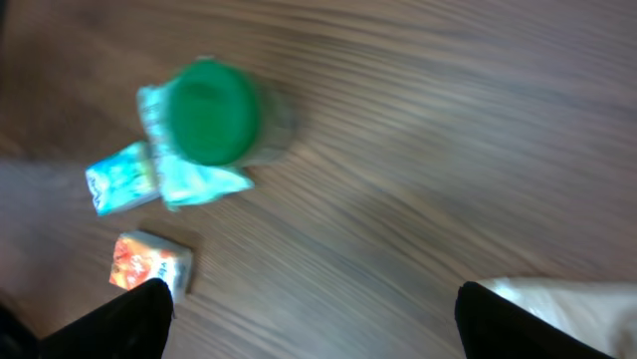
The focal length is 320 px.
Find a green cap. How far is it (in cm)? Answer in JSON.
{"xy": [213, 96], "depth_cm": 19.5}
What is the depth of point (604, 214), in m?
0.204
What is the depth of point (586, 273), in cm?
20.9
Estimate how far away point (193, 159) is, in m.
0.204
